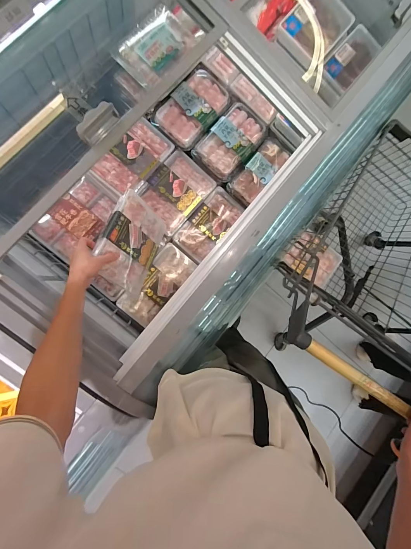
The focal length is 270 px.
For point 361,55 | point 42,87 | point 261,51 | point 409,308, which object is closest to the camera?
point 261,51

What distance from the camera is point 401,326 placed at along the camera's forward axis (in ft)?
2.819

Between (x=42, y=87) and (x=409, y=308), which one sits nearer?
(x=42, y=87)

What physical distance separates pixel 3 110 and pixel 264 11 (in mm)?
887

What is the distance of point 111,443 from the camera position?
1.849 ft

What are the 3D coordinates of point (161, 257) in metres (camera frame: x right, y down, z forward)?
(-0.128, -0.048, 0.768)

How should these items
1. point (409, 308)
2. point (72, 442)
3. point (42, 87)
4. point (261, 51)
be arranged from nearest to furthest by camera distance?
point (72, 442) → point (261, 51) → point (42, 87) → point (409, 308)

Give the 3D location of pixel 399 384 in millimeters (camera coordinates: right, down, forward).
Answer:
(1057, 602, 1452)

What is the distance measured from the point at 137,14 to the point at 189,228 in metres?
0.615

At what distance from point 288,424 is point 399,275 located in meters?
0.794

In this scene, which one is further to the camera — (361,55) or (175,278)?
(361,55)

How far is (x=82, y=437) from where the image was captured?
48.5 cm

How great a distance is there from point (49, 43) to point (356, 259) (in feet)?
3.954

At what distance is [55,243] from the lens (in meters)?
0.817

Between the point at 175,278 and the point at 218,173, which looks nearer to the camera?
the point at 175,278

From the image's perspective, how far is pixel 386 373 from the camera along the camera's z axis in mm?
1505

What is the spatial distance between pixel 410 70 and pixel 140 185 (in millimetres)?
864

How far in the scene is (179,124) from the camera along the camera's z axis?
82.7 cm

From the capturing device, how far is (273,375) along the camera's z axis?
0.663 metres

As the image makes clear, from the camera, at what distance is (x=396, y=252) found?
100.9cm

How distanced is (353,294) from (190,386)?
2.892ft

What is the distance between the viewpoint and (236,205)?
0.839 m

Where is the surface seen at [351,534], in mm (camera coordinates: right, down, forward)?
(142, 252, 259)
